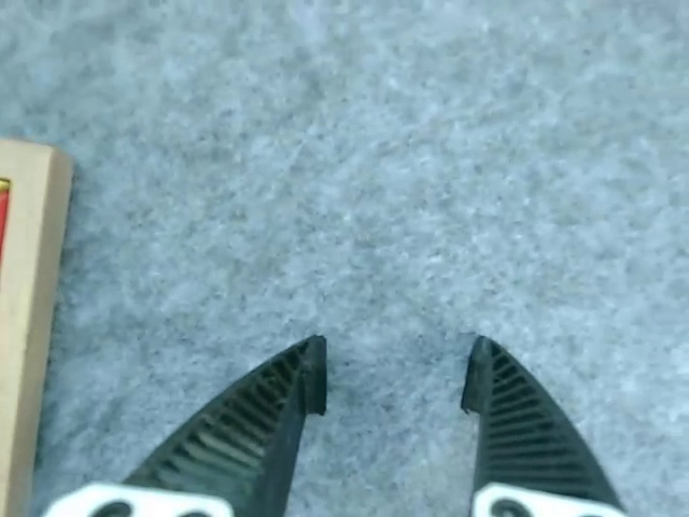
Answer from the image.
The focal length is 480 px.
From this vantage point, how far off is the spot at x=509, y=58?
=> Approximately 0.12m
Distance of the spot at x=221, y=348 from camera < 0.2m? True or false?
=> True
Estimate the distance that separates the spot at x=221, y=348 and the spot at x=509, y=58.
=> Approximately 0.10m
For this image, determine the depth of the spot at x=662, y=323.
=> Approximately 0.12m
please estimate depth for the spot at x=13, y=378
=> Approximately 0.12m
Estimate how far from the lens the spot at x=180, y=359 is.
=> Approximately 0.13m
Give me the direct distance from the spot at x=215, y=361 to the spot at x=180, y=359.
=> Approximately 0.01m
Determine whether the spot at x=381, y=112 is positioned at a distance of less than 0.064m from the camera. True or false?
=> False
